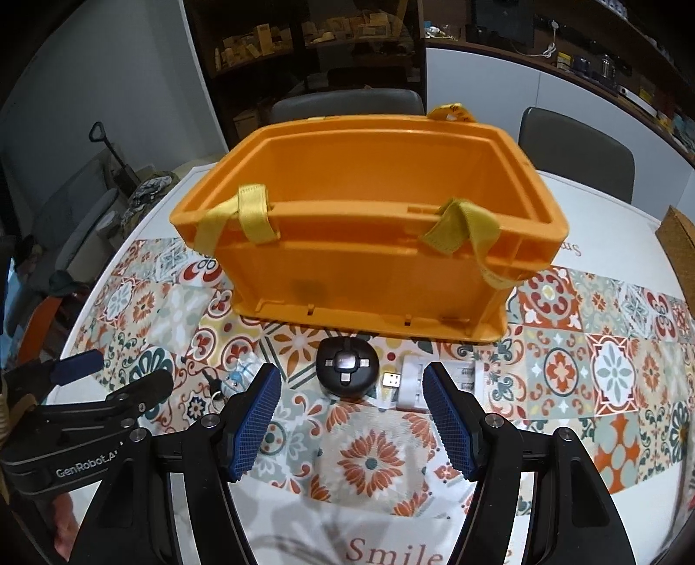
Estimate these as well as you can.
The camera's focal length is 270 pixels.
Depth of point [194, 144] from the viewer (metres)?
1.263 m.
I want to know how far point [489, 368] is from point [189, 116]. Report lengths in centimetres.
180.5 cm.
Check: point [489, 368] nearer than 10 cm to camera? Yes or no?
No.
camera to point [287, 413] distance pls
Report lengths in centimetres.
22.3 cm.
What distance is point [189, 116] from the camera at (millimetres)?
1091 mm.
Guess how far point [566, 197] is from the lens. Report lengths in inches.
14.5 in.
